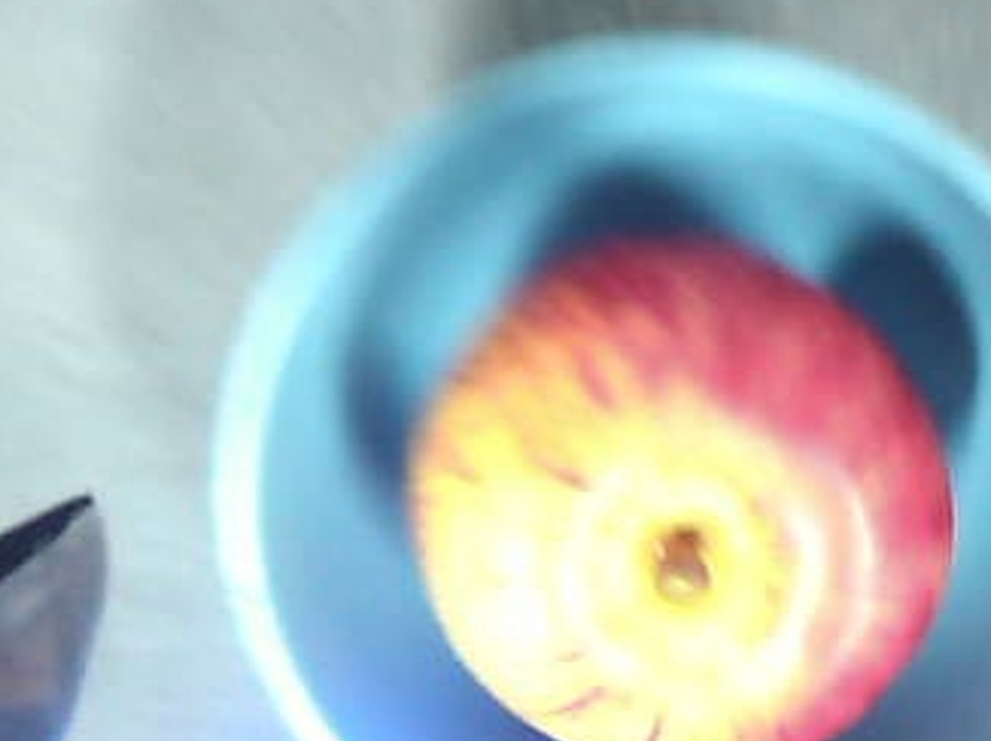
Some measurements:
[request] sideways and vertical correction to aim the gripper at the blue bowl located at x=302, y=548? No need to be exact.
[reply] Translate 4 centimetres to the left and 4 centimetres down.
[request] Please estimate how far the apple located at x=688, y=505 lies ahead of the gripper tips along its pointing axis. No need to be exact.
[reply] The apple located at x=688, y=505 is 4 centimetres ahead.
[request] Would the tool's pointing direction hit within 1 centimetre of the apple located at x=688, y=505?
[reply] Nope.
[request] Determine the axial distance between the fingertips and the blue bowl located at x=302, y=548. No need to be exact.
[reply] 6 centimetres along the approach axis.
